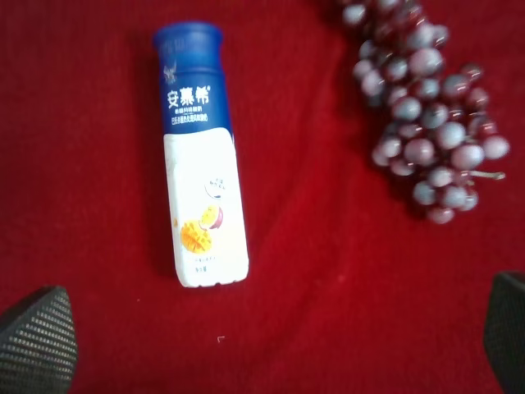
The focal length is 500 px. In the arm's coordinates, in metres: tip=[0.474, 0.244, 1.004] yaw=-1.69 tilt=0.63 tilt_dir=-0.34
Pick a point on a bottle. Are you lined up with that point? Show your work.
Bottle: pixel (210, 249)
Where the gripper would land if lowered vertically: (218, 305)
Offset right in the picture ≈ -0.008 m
Offset up in the picture ≈ 0.036 m
Picture right, in the arm's axes = (cos(yaw), sin(yaw)) = (cos(-1.69), sin(-1.69)) = (-0.119, -0.993)
Picture up, in the arm's axes = (-sin(yaw), cos(yaw)) = (0.993, -0.119)
Move = offset right × picture right + offset up × picture up = -0.008 × (-0.119, -0.993) + 0.036 × (0.993, -0.119) = (0.037, 0.004) m
Goal = tip + move = (0.474, 0.244) + (0.037, 0.004) = (0.511, 0.248) m
Length of the move = √(0.037² + 0.004²) = 0.037 m
Lined up (within 0.02 m)? 0.037 ≥ 0.02, so no
